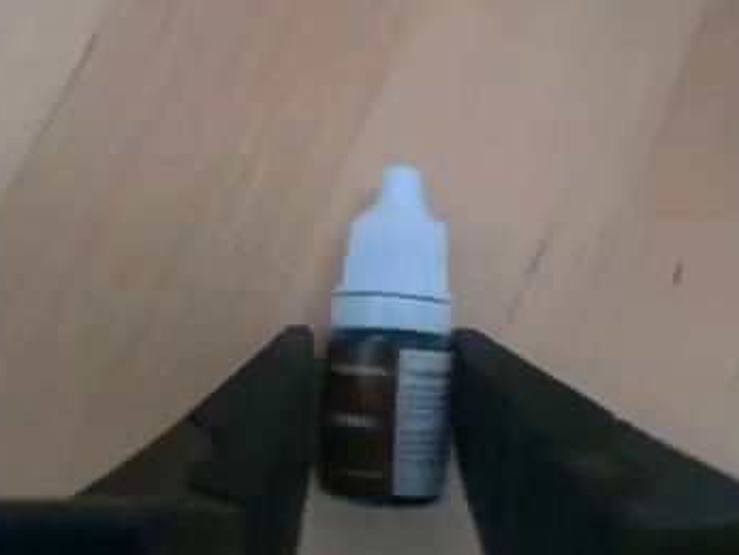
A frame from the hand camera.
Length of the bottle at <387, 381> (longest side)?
51 millimeters.
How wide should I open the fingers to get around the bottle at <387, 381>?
16 millimeters.
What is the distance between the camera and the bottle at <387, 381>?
93 millimeters.
